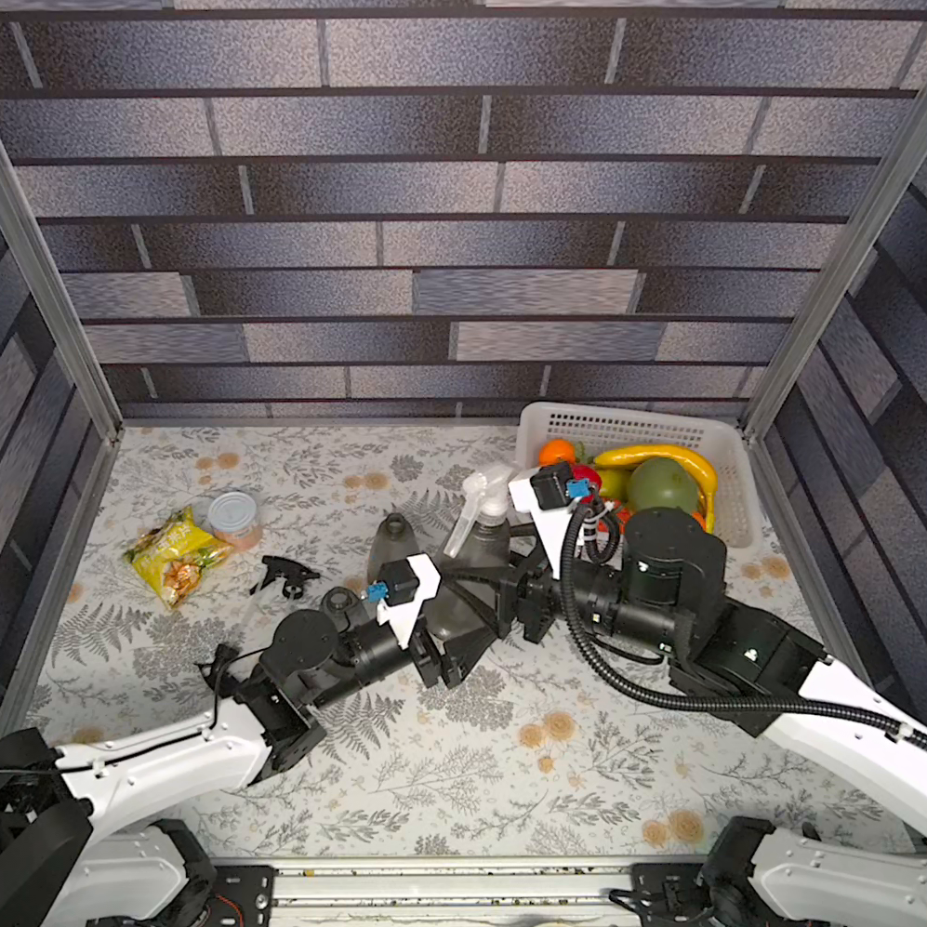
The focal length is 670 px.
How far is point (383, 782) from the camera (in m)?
0.84
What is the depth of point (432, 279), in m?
1.06
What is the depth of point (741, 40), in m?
0.81
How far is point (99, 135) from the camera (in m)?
0.88
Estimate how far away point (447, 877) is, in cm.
78.5
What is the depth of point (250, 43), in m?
0.81
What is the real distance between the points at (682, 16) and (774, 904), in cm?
95.7
